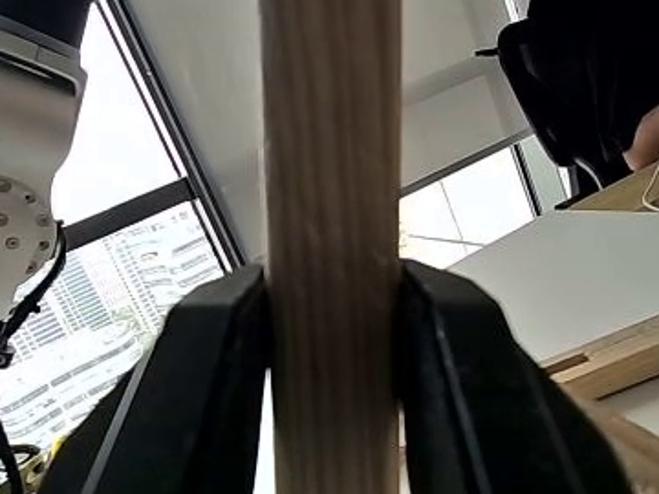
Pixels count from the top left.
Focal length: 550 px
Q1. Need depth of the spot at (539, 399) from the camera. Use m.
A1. 0.063

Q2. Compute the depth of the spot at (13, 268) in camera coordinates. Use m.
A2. 0.268

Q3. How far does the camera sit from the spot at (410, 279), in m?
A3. 0.088

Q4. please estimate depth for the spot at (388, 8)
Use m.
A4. 0.080

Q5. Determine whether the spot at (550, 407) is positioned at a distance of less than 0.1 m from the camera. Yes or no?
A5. yes

